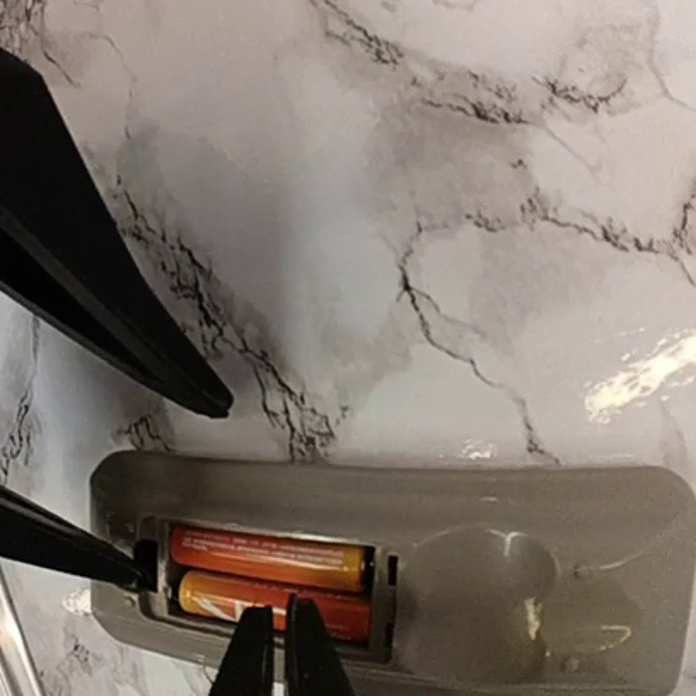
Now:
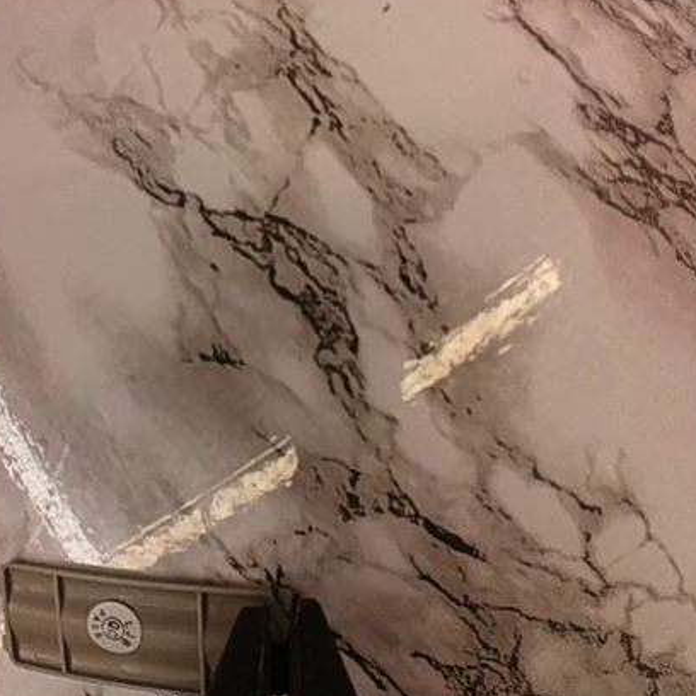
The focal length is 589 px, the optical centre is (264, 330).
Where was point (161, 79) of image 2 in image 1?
out of view
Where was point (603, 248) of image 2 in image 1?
out of view
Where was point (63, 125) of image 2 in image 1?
out of view
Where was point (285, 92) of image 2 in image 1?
out of view
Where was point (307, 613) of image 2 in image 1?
on the gripper
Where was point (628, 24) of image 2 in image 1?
out of view
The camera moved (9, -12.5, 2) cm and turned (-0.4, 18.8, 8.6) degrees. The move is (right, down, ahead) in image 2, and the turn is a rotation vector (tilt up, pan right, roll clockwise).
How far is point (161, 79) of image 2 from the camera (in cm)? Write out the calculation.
In image 1: out of view, so can't triangulate
Depth ≈ 11.0 cm
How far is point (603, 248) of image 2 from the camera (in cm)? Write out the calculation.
In image 1: out of view, so can't triangulate
Depth ≈ 9.5 cm
